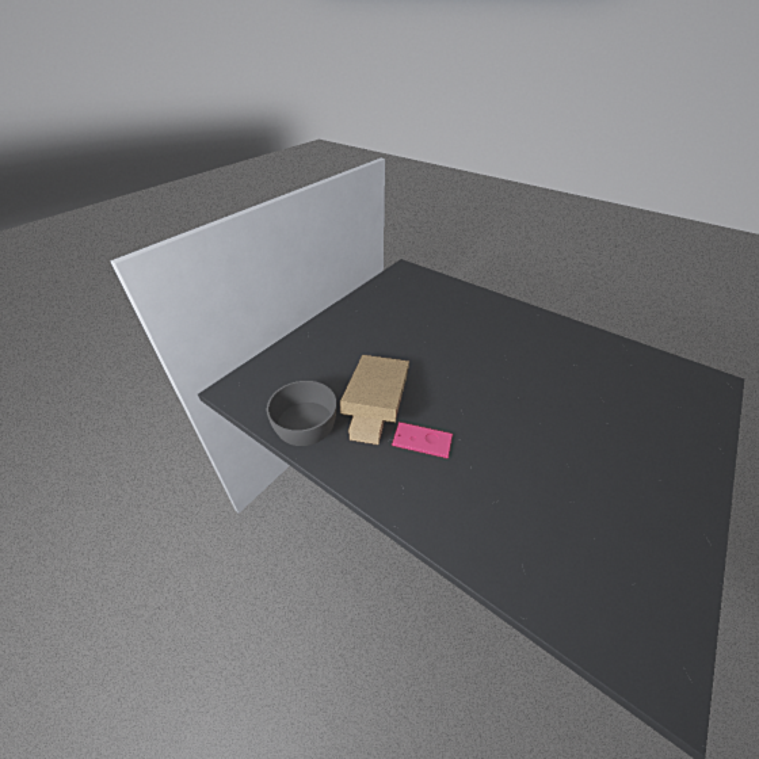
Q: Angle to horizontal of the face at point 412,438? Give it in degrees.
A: about 0 degrees
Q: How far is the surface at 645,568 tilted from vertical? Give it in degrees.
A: about 90 degrees
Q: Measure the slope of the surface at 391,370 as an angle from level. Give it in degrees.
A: about 11 degrees
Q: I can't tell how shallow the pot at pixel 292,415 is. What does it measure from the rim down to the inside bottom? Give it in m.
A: about 0.07 m
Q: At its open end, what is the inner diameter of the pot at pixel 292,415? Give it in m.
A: about 0.16 m
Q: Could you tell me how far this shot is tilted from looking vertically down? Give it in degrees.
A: about 46 degrees
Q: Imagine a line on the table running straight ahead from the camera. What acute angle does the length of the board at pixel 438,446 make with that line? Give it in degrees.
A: about 75 degrees
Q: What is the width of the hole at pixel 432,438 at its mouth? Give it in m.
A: about 0.03 m
